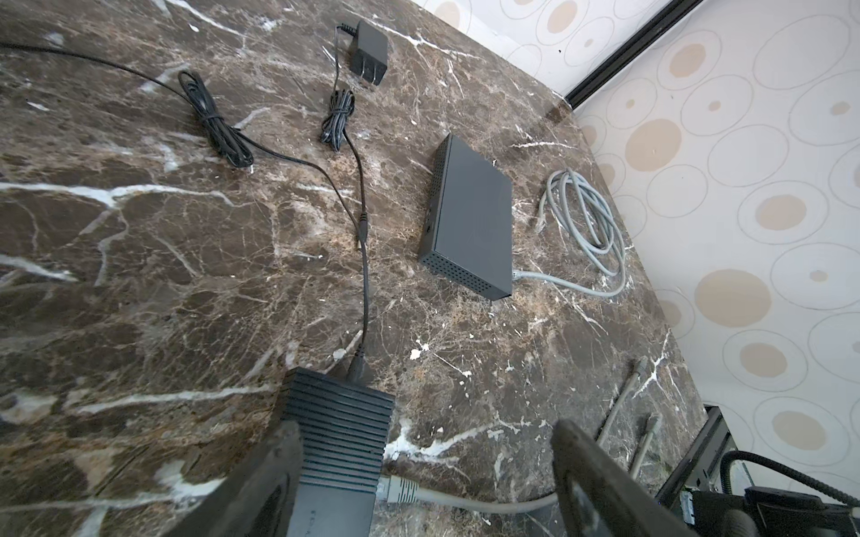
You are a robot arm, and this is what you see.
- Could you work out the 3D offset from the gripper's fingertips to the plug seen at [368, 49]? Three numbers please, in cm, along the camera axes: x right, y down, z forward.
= (-5.9, -26.5, 22.2)
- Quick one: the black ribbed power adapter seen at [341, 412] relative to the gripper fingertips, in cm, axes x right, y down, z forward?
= (-4.8, 2.9, 8.3)
